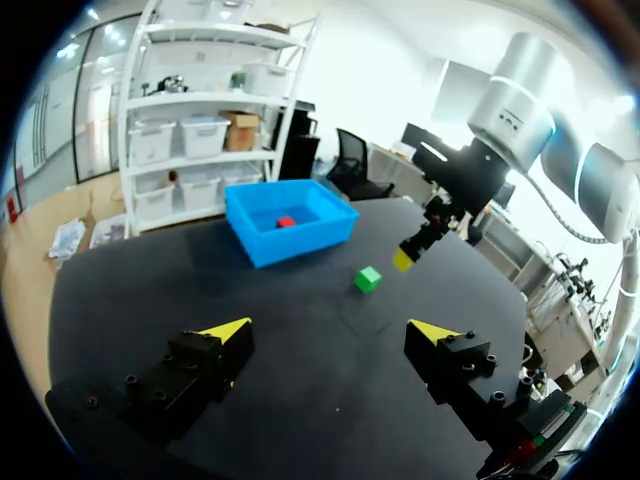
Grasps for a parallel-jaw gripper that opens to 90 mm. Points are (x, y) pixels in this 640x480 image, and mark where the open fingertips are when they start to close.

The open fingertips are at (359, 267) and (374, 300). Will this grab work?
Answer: Yes

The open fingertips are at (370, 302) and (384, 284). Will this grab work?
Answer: No

